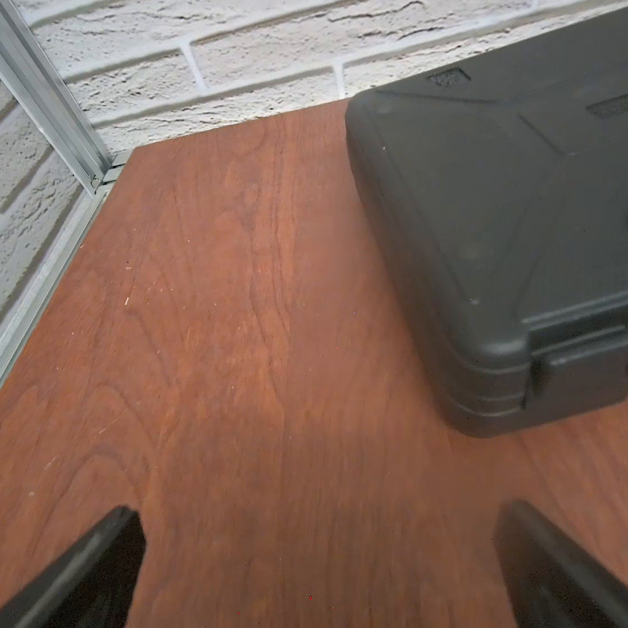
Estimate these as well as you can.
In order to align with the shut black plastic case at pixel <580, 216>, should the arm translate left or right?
Right
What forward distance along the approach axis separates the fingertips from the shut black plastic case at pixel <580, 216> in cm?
About 7.0 centimeters
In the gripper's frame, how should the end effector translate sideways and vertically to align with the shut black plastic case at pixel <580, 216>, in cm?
Right 9.1 centimeters, up 5.2 centimeters
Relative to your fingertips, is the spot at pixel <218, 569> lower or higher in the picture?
Lower
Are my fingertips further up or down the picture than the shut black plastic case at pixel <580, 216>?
Down
